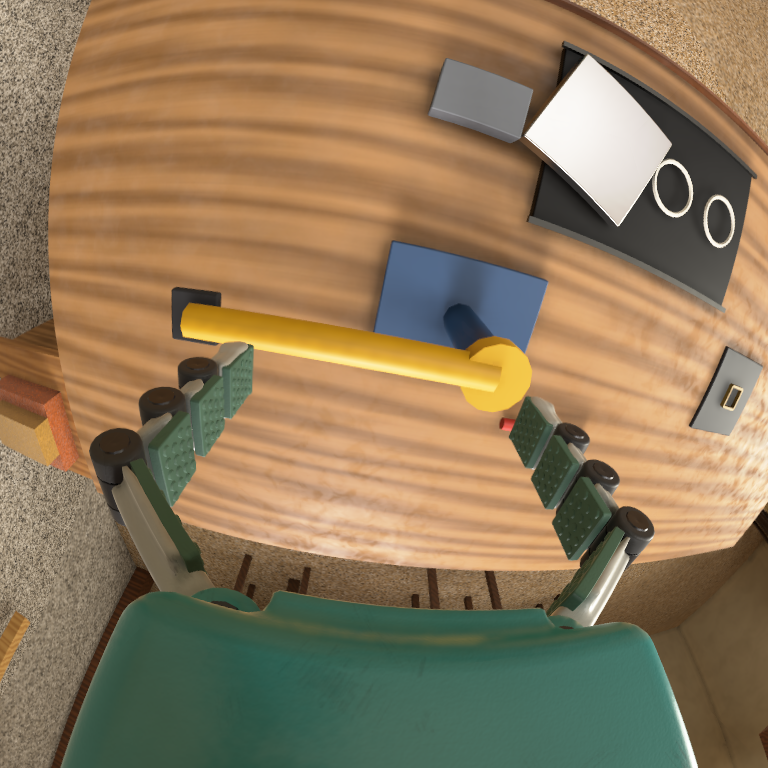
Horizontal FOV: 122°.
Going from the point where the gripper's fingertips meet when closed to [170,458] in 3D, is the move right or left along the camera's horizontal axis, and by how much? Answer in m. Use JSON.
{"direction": "left", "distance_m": 0.058}

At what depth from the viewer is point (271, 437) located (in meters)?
0.459

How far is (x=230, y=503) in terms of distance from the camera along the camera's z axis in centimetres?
52.0

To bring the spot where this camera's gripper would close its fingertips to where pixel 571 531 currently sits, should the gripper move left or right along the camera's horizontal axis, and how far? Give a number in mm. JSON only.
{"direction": "right", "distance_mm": 58}

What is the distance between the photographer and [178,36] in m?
0.225

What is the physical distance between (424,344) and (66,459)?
135.6 centimetres

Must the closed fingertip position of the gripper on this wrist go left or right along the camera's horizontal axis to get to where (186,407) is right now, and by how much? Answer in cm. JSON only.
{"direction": "left", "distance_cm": 6.3}

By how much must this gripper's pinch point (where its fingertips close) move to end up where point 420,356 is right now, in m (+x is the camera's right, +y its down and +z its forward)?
(0.021, -0.022, 0.080)

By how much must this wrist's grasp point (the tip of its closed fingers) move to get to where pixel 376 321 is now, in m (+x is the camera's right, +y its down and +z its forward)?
(-0.010, -0.068, 0.217)

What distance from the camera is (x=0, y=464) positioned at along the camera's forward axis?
34.39 inches

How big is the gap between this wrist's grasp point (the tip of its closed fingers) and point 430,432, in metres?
0.314

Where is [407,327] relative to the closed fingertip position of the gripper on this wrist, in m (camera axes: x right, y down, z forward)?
(0.022, -0.062, 0.220)

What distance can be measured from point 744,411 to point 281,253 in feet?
2.707

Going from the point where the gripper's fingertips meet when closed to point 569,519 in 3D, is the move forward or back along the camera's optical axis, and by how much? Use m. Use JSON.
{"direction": "back", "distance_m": 0.049}

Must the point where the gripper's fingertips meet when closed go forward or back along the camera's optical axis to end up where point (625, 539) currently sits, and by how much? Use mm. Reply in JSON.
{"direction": "back", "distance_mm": 72}

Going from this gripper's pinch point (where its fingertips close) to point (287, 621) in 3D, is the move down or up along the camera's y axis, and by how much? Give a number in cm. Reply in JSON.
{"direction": "down", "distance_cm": 2.7}

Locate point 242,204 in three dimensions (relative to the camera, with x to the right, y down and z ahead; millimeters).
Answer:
(-149, -189, 329)

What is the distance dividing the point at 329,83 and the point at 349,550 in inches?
25.66

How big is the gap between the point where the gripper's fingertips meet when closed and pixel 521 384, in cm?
13.1

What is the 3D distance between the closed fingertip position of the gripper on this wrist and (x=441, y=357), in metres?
0.091
